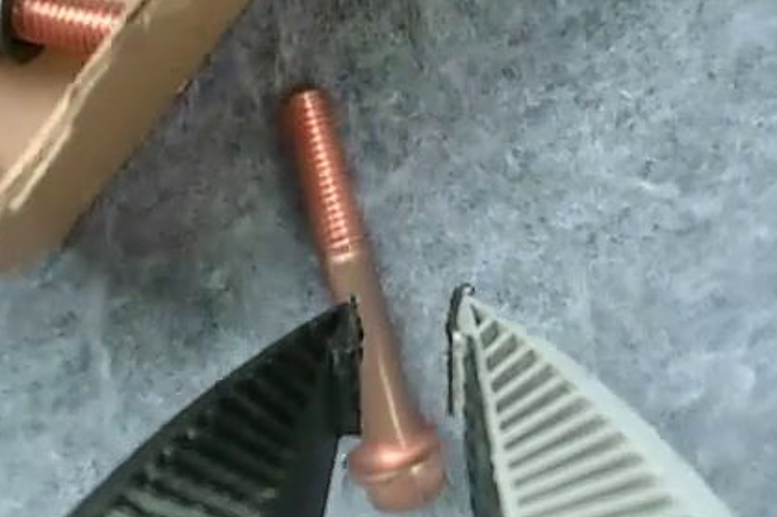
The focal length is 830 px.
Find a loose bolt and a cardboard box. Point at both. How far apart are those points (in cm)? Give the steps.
Loose bolt: pixel (343, 239), depth ≈ 15.3 cm
Cardboard box: pixel (93, 112), depth ≈ 11.7 cm
Offset in the image plane ≈ 3.8 cm
Depth offset = 15.3 − 11.7 = 3.6 cm
Distance = √(offset in the image plane² + depth offset²) = √(3.8² + 3.6²) = 5.2 cm
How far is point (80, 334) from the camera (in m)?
0.167
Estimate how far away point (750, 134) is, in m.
0.148
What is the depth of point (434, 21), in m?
0.152
